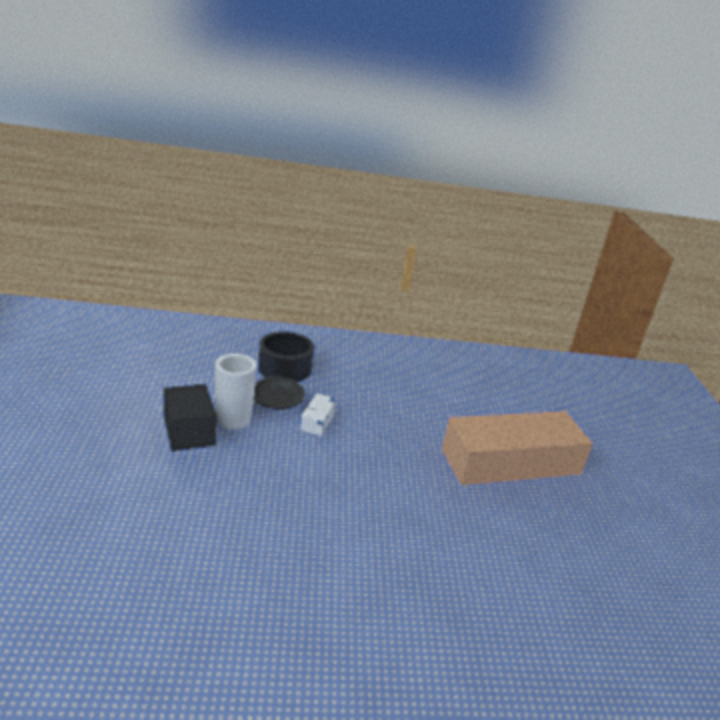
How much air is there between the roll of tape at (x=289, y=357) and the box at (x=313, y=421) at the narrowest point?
76 millimeters

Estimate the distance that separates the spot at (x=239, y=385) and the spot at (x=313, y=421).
122 millimeters

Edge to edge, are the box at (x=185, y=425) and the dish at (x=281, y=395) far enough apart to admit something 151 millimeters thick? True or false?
false

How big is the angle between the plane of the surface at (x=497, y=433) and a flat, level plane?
0°

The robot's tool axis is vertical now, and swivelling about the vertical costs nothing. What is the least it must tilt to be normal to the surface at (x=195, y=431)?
90°

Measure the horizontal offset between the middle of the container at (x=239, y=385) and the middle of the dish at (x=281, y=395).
88 millimeters

